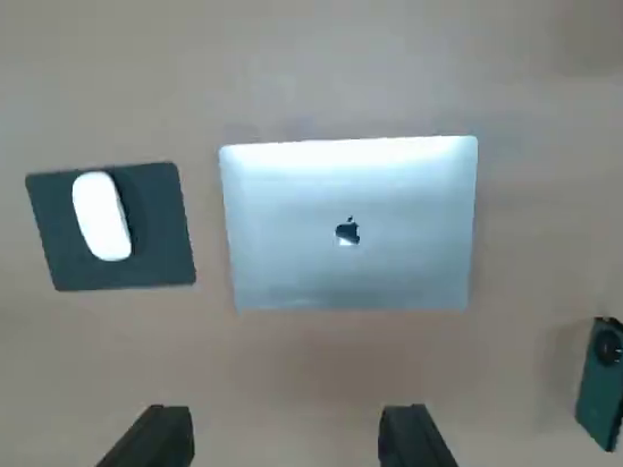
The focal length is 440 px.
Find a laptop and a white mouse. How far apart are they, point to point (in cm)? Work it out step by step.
Laptop: pixel (341, 223), depth ≈ 54.6 cm
White mouse: pixel (95, 198), depth ≈ 54.4 cm
Gap across the image ≈ 30.7 cm
Depth gap = 54.6 - 54.4 = 0.2 cm
Straight-line distance = sqrt(gap across the image^2 + depth gap^2) = sqrt(30.7^2 + 0.2^2) = 30.7 cm
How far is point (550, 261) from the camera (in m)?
0.547
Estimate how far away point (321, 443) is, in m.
0.658
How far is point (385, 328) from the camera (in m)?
0.592
